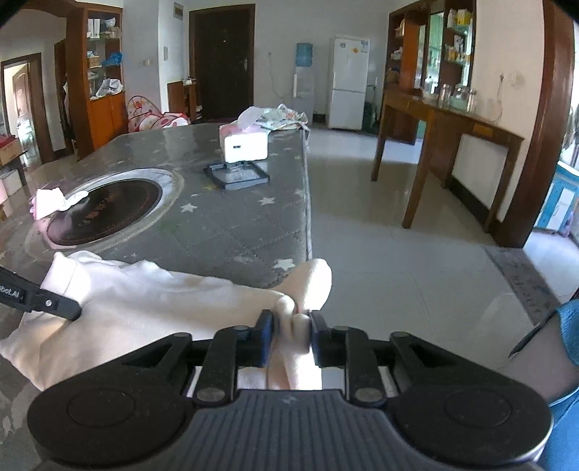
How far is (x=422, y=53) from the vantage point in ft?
8.652

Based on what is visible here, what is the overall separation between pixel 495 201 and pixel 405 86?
252.7 cm

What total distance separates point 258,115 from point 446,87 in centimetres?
172.6

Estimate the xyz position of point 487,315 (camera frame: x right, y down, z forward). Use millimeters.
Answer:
(990, 325, 1046)

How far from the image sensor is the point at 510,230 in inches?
55.92

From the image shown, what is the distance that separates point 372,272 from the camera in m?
1.286

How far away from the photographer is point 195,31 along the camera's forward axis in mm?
3067

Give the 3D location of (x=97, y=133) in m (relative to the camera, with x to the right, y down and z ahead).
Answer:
(-2.380, -1.447, 2.465)

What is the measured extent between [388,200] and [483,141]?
0.966 meters

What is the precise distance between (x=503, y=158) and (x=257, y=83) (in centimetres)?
363.4

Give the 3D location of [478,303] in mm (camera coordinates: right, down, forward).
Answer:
(966, 270, 1109)

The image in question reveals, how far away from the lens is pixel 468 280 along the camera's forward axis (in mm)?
1241

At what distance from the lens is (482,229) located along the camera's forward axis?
1.654 meters

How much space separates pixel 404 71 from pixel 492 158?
2.324m

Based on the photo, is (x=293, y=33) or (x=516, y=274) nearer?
(x=516, y=274)

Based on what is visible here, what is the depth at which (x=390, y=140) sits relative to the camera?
3379 mm

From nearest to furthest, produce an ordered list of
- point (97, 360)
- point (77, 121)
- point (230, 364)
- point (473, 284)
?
point (230, 364), point (97, 360), point (473, 284), point (77, 121)

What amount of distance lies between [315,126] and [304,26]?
1.686 meters

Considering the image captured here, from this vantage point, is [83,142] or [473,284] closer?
[473,284]

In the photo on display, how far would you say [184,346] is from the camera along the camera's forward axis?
0.078 metres

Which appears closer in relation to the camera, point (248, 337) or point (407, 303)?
point (248, 337)

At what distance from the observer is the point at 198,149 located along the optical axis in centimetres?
58.6

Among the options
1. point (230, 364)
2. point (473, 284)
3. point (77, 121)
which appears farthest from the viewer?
point (77, 121)
